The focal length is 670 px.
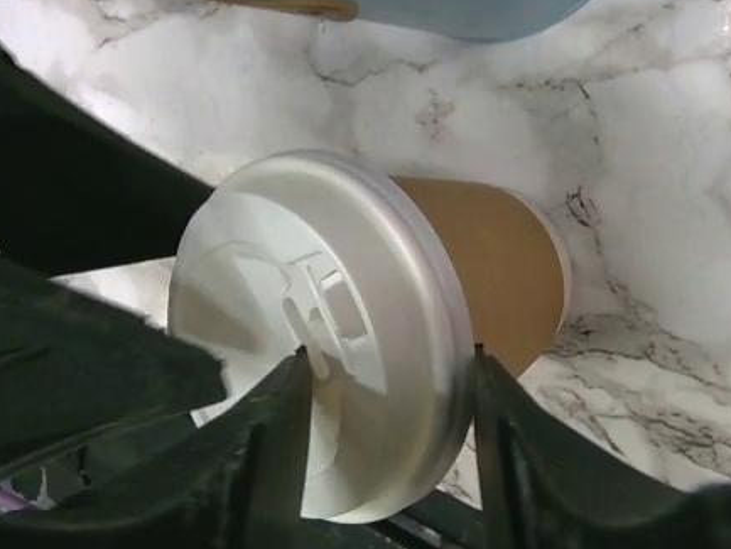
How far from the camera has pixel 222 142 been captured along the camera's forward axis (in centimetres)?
30.0

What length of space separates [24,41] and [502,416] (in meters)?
0.379

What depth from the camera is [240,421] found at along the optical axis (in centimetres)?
10.6

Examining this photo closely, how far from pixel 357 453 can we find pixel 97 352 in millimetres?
56

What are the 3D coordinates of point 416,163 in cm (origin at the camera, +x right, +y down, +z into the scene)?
(1.9, -4.0, 24.0)

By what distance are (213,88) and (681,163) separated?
0.199m

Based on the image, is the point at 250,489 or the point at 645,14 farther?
the point at 645,14

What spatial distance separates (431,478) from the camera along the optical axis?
5.47 inches

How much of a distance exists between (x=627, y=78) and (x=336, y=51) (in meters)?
0.111

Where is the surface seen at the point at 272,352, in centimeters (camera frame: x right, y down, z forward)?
(-2.0, 1.7, 15.0)

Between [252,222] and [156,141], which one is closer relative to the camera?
[252,222]

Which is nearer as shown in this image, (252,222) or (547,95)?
(252,222)

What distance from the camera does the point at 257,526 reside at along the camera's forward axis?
0.299 feet

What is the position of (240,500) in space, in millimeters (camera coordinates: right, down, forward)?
(-15, 28, 84)

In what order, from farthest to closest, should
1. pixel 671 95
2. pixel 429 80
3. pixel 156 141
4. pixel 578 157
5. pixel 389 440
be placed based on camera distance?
pixel 156 141
pixel 429 80
pixel 578 157
pixel 671 95
pixel 389 440

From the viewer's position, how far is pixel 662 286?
0.638 feet

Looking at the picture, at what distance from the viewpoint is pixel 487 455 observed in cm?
9.9

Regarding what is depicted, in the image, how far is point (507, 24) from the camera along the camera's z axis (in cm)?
19.1

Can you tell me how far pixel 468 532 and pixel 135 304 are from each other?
0.213m

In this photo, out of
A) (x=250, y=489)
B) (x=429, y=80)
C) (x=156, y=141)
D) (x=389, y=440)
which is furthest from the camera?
(x=156, y=141)

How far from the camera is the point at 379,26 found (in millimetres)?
238

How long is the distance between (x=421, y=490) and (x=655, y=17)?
14.4 centimetres

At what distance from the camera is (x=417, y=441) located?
0.133 m
